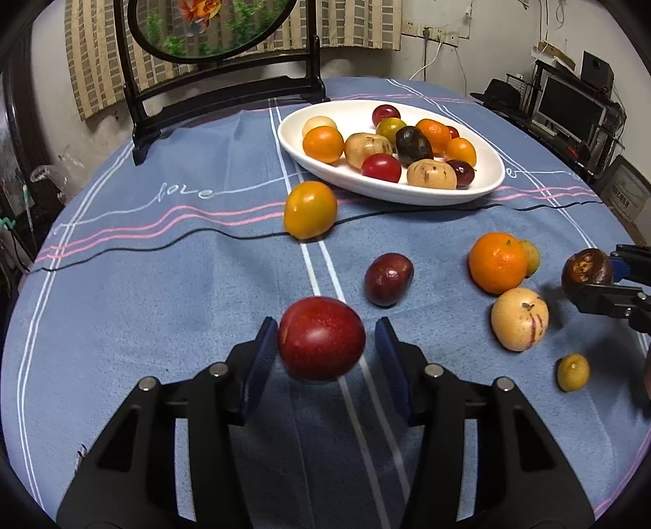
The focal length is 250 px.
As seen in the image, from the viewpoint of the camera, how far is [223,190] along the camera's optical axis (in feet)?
0.75

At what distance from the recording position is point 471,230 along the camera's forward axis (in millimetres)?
185

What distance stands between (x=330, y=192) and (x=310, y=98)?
0.36 meters

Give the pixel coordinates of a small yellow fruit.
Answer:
[573, 372]

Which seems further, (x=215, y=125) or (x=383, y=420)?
(x=215, y=125)

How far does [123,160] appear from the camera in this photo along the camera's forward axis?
0.32 metres

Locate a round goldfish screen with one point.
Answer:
(220, 77)

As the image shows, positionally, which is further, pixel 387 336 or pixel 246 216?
pixel 246 216

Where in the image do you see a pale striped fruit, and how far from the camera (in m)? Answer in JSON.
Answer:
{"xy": [519, 320], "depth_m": 0.105}

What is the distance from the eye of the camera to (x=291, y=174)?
0.24 meters

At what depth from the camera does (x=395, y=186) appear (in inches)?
6.48

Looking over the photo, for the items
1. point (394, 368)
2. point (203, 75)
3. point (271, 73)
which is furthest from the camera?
point (271, 73)

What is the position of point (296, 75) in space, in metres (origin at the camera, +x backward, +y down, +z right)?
(-0.868, -0.797, -0.122)

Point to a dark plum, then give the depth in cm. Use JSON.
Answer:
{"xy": [389, 279], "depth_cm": 13.5}

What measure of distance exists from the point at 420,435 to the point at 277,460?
0.07 meters

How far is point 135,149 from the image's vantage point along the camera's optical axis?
1.006 ft

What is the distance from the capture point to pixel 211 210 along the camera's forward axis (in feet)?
0.68

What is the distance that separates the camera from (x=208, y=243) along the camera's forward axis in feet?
0.56

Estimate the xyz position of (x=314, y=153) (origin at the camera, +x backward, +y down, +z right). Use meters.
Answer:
(-0.218, -0.098, -0.010)

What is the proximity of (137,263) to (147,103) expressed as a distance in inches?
43.95

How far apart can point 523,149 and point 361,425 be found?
1.536 ft

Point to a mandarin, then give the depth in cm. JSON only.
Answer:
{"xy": [497, 263], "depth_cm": 13.1}

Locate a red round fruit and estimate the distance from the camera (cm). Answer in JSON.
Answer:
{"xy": [322, 344], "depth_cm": 9.9}
